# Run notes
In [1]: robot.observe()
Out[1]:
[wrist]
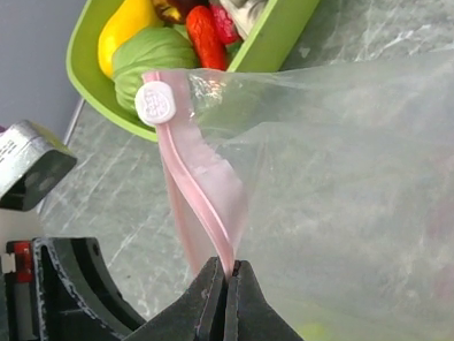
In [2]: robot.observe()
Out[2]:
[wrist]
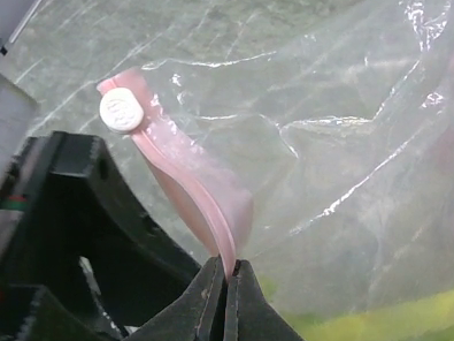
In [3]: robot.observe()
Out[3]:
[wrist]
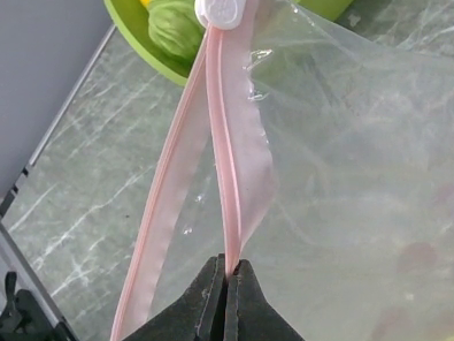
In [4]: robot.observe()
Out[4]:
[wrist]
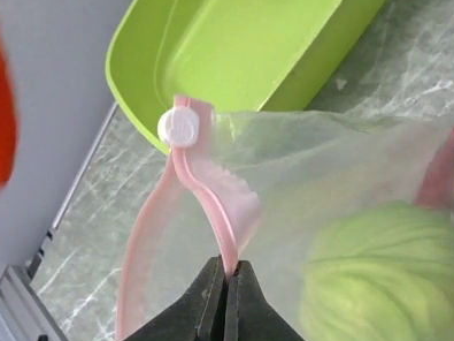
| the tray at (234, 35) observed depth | 60.9 centimetres |
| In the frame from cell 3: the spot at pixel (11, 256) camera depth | 66.0 centimetres |
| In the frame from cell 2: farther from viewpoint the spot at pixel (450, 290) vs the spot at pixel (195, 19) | the spot at pixel (195, 19) |
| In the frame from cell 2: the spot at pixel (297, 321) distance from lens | 32.5 centimetres |
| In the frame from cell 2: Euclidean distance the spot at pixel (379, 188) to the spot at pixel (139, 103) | 20.6 centimetres |
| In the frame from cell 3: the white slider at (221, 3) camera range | 16.6 centimetres |
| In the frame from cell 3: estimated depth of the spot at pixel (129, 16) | 56.8 centimetres |
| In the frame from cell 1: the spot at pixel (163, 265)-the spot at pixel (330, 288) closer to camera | the spot at pixel (330, 288) |
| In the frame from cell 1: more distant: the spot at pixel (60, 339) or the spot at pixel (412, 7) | the spot at pixel (412, 7) |
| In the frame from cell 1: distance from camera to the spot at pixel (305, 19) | 50.3 centimetres |
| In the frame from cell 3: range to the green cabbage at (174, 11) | 49.1 centimetres |
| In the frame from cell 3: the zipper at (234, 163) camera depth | 15.4 centimetres |
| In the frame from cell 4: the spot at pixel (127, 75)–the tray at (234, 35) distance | 13.8 centimetres |
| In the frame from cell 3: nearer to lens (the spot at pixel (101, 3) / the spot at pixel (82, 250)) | the spot at pixel (82, 250) |
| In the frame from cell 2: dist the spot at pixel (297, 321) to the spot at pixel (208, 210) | 21.0 centimetres |
